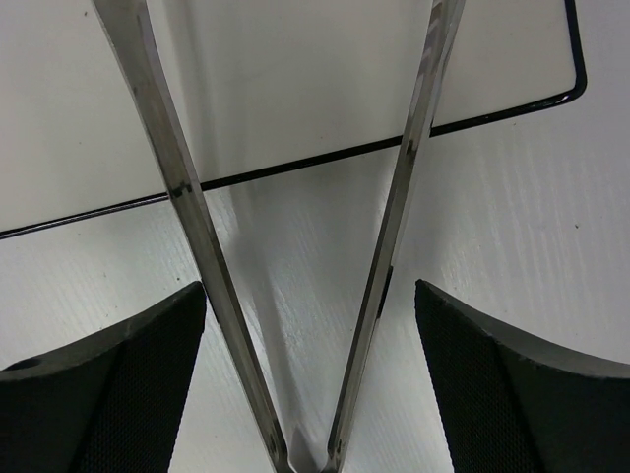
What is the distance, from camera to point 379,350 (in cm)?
16.7

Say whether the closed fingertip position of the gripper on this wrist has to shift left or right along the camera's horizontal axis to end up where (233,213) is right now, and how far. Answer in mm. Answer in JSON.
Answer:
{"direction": "left", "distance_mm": 30}

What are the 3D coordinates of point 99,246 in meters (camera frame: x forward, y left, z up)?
(0.161, 0.090, -0.004)

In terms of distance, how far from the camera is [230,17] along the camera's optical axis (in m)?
0.131

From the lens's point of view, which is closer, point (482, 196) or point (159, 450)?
point (159, 450)

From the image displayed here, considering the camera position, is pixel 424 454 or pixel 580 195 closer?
pixel 580 195

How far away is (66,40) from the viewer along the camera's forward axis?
0.135 metres

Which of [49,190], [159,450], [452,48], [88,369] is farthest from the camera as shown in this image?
[49,190]

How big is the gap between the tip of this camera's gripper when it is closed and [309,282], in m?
0.011

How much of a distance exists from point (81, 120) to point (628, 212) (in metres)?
0.212

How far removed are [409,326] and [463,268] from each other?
3.3cm

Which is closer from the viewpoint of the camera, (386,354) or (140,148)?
(140,148)

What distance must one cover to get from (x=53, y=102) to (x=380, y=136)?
4.81 inches

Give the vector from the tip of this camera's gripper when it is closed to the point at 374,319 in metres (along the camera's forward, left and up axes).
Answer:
(0.014, -0.028, -0.014)

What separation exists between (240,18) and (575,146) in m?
0.130

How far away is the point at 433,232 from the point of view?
0.501ft

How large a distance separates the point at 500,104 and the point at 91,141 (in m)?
0.153

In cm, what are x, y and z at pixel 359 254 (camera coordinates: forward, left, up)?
(15.6, -1.9, -0.7)

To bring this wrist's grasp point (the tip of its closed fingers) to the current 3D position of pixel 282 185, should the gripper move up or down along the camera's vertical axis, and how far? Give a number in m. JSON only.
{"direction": "up", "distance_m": 0.041}

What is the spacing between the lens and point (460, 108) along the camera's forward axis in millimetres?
137

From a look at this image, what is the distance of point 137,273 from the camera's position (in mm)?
163

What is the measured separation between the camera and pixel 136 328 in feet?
0.320

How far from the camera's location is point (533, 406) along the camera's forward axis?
0.070 metres

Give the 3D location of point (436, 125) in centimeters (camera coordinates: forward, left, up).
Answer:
(14.0, -4.5, 4.1)

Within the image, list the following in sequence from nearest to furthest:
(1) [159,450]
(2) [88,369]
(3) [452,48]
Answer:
(2) [88,369], (1) [159,450], (3) [452,48]

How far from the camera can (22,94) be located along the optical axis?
5.59 inches

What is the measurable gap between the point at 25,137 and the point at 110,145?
0.035 metres
